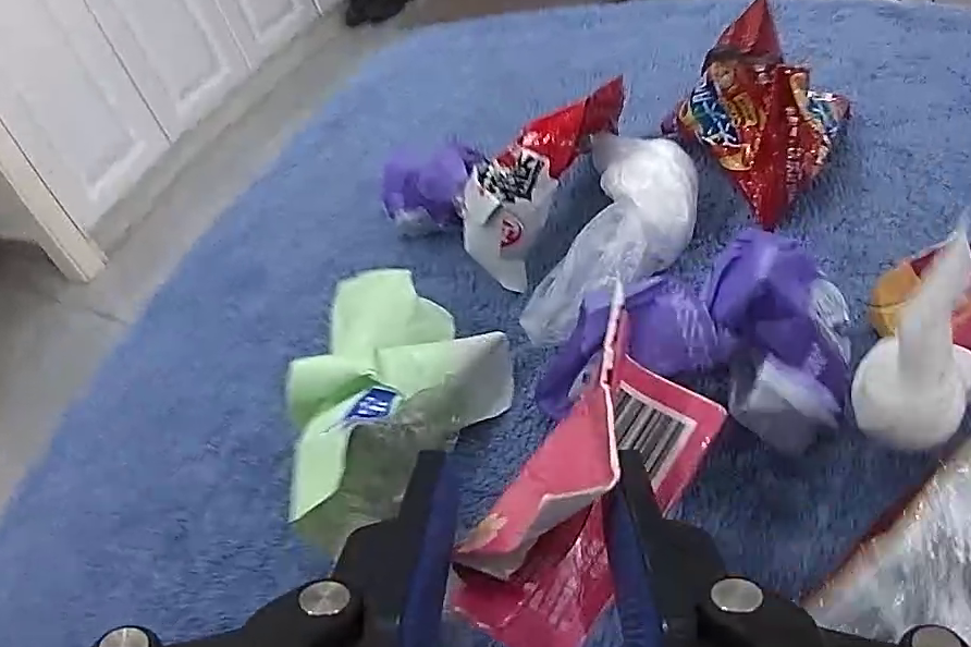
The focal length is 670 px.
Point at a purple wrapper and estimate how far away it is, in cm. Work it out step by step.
Pixel: (419, 180)
Endpoints: (428, 150), (441, 229)
Apparent size = sqrt((441 - 428)^2 + (229 - 150)^2) = 80 px
True size: about 3.3 cm
Depth = focal length * true size / apparent size = 670 * 3.3 / 80 = 27.6 cm
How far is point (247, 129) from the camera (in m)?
1.784
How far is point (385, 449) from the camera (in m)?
0.164
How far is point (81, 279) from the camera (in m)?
1.451
